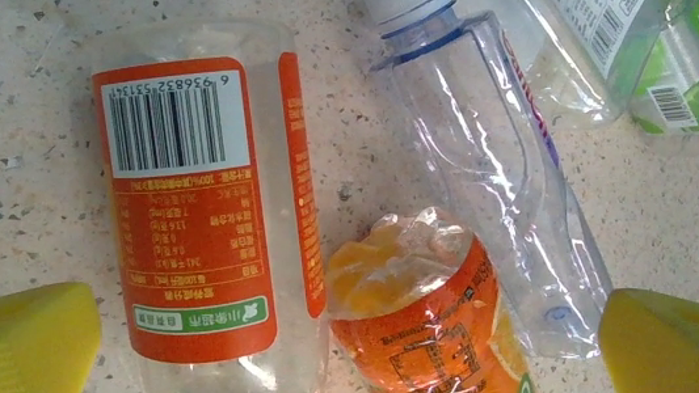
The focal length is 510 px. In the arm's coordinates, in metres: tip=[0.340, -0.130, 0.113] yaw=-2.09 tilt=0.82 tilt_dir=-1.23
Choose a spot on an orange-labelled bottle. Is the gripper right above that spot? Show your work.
Orange-labelled bottle: pixel (203, 205)
Spot straight below the gripper: (256, 279)
Error right in the picture ≈ -0.014 m
Error up in the picture ≈ 0.018 m
Picture right, in the arm's axes = (cos(yaw), sin(yaw)) = (cos(-2.09), sin(-2.09)) = (-0.496, -0.868)
Picture up, in the arm's axes = (-sin(yaw), cos(yaw)) = (0.868, -0.496)
Move = error right · picture right + error up · picture up = -0.014 · (-0.496, -0.868) + 0.018 · (0.868, -0.496) = (0.023, 0.003) m
Target = tip + move = (0.340, -0.130) + (0.023, 0.003) = (0.363, -0.127) m
Length of the move = √(0.023² + 0.003²) = 0.023 m
Lined up (within 0.02 m)? 0.023 ≥ 0.02, so no
